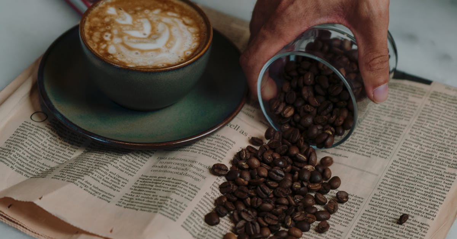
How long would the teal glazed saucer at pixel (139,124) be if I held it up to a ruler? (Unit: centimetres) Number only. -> 14.8
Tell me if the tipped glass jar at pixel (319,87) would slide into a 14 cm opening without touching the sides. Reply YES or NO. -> YES
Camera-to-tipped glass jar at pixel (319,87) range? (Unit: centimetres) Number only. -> 51.4
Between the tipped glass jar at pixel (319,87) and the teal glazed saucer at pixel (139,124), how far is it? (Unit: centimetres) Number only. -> 13.3
